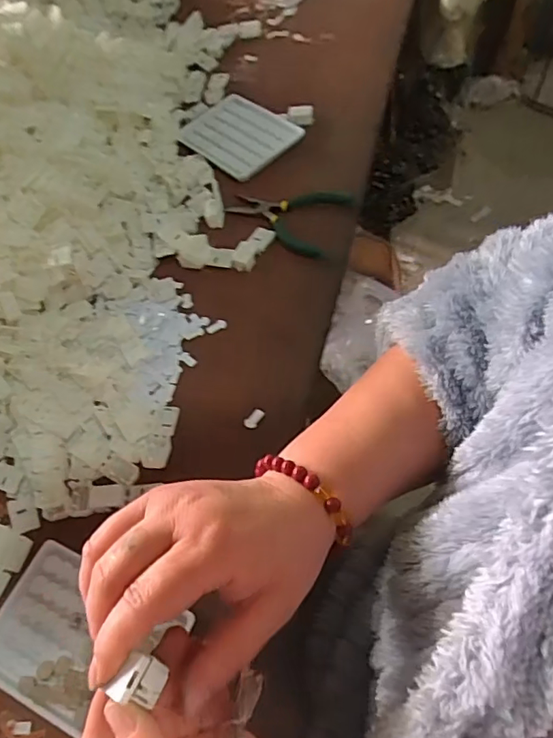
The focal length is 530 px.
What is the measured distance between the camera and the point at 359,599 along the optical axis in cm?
39.4

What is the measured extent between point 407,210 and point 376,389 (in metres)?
0.87

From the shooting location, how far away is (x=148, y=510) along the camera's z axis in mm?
231

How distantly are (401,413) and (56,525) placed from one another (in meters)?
0.27

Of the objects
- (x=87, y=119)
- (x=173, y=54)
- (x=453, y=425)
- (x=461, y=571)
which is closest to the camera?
(x=461, y=571)

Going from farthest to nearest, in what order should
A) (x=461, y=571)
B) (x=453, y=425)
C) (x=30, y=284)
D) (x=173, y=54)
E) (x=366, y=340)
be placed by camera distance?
1. (x=366, y=340)
2. (x=173, y=54)
3. (x=30, y=284)
4. (x=453, y=425)
5. (x=461, y=571)

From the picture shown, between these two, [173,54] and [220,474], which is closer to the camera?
[220,474]

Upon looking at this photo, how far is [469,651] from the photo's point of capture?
185 mm

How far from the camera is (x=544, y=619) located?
0.17m

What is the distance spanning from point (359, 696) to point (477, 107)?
210.1 cm

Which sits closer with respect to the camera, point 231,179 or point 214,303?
point 214,303

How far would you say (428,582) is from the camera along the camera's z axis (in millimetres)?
246

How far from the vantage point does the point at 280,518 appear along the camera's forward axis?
9.52 inches

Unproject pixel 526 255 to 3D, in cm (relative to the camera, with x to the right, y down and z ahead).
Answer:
(13.5, -5.9, 30.2)

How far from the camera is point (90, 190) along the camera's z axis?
0.56m

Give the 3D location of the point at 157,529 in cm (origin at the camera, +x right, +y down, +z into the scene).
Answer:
(-5.1, 7.0, 22.1)

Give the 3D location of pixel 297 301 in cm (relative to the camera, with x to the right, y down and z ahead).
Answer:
(1.9, -5.9, 49.8)

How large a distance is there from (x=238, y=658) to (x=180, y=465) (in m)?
0.21

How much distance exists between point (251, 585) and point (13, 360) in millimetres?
339

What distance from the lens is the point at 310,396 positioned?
0.44 m

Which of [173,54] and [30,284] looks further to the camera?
[173,54]

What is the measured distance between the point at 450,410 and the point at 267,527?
0.14 metres

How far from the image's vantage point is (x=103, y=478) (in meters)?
0.40
